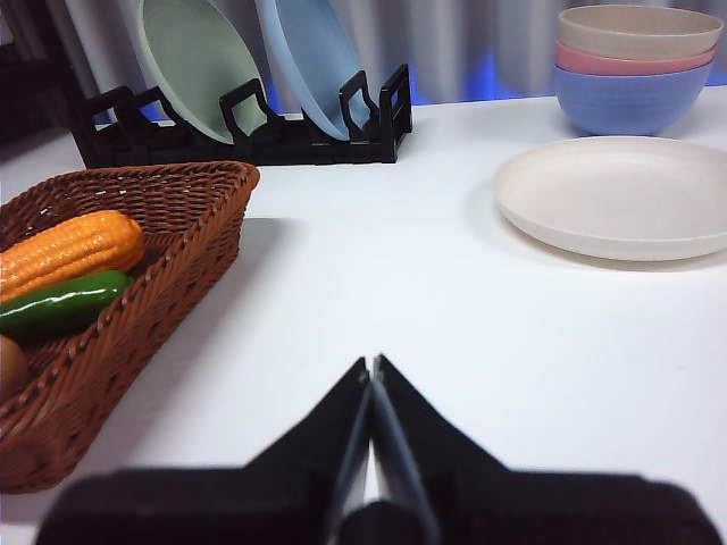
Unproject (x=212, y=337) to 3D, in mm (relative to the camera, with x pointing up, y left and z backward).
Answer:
(-44, 106, -341)

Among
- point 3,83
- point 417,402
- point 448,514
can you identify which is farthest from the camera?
point 3,83

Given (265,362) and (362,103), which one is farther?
(362,103)

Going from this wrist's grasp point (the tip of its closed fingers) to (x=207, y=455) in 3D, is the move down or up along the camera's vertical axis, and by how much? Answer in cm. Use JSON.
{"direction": "down", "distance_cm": 6.4}

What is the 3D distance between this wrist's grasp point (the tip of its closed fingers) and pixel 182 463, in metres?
0.177

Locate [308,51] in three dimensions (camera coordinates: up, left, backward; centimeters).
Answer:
(25.8, 7.5, -60.4)

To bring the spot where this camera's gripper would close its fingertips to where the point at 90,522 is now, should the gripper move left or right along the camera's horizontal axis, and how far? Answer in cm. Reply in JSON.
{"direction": "left", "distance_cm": 3.0}

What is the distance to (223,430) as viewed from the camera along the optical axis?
0.271m

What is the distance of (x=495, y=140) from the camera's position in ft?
1.968

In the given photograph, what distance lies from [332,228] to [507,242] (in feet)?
0.502

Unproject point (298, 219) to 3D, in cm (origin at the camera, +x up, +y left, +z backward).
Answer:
(4.8, 7.0, -48.1)

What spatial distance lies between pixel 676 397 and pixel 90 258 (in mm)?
363

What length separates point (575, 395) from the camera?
0.264m

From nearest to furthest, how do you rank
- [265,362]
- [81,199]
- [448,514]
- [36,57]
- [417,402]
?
[448,514] → [417,402] → [265,362] → [81,199] → [36,57]

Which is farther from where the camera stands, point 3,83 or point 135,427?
point 3,83

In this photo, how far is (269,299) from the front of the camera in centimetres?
37.2

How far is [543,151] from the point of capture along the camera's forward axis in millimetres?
480

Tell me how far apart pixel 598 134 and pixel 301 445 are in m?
0.553

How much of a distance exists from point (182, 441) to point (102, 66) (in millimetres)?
820

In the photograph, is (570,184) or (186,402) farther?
(570,184)

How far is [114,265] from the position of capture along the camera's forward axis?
0.362 meters

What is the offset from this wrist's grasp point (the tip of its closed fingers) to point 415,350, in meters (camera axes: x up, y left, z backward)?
(-0.018, -0.025, -0.183)

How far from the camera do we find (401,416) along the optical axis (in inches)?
3.78

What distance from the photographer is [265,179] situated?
0.579 meters

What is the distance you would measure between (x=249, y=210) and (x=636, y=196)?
35.2 cm

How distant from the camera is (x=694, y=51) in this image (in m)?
0.462

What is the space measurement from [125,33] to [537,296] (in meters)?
0.829
